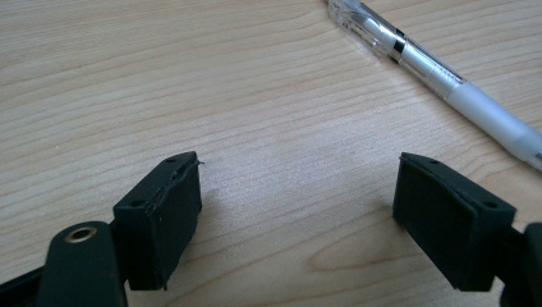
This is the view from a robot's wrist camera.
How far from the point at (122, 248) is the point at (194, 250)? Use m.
0.038 metres
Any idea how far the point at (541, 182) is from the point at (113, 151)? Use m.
0.176 metres
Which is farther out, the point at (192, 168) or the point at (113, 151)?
the point at (113, 151)
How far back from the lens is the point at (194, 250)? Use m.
0.098 metres
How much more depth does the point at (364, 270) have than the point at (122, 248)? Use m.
0.032 metres
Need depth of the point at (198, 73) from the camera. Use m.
0.138 metres
